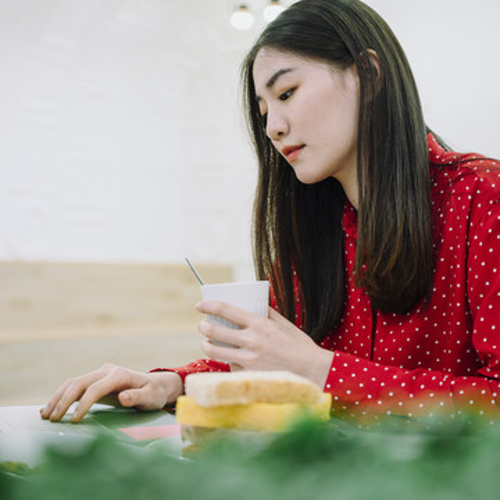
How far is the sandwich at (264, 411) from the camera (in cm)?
48.3
